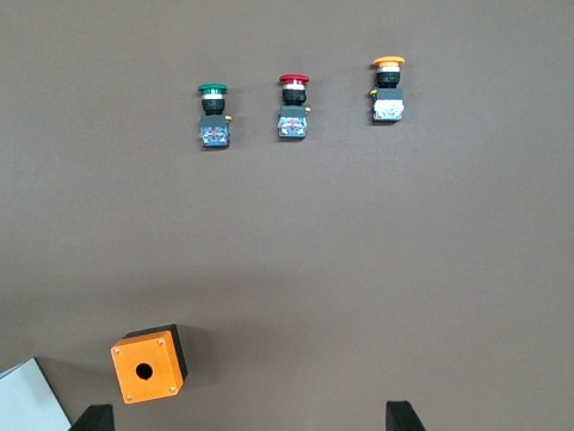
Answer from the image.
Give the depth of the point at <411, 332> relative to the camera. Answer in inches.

Around 25.0 in.

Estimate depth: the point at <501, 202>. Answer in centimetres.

Around 62.3 cm.

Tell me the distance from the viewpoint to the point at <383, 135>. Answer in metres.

Around 0.620 m.

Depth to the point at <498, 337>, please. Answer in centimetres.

Around 63.3 cm.

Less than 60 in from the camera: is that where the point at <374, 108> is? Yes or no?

Yes.

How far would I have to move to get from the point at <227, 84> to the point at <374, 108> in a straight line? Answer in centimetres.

Around 19.4 cm.

